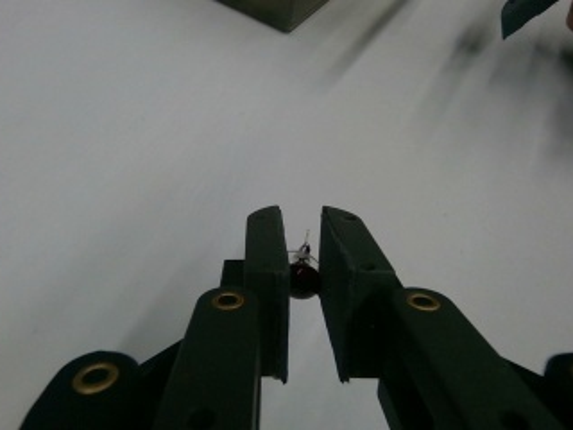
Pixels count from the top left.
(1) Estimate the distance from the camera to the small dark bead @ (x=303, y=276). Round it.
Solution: Around 4 inches.
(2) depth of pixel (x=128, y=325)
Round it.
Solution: About 6 inches.
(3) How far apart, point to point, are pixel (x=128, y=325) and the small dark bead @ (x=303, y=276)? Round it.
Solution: The distance is about 4 inches.
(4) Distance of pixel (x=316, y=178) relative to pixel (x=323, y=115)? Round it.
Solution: They're about 2 inches apart.
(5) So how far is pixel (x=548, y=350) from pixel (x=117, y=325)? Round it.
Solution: Estimated: 7 inches.
